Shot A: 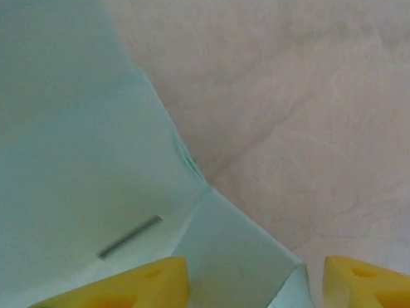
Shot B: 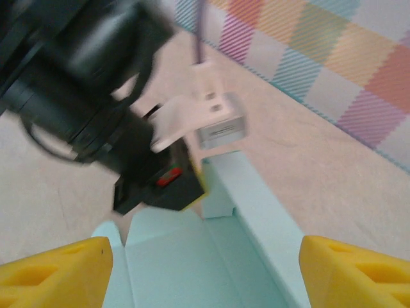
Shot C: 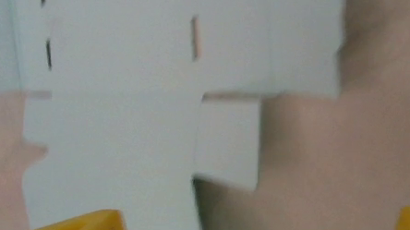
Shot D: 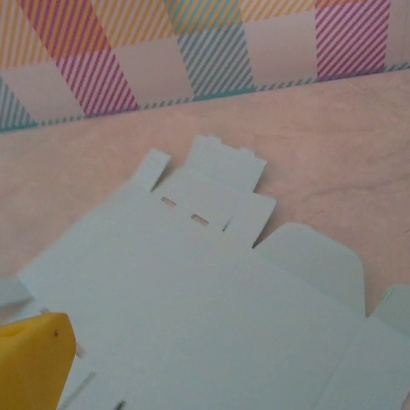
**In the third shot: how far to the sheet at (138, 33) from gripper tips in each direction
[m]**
left 0.066, up 0.012, forward 0.125

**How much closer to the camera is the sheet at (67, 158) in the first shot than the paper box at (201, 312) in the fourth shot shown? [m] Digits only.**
0.173

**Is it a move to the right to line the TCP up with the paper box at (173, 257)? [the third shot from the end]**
No.

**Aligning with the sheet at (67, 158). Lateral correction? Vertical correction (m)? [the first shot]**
left 0.057, up 0.027

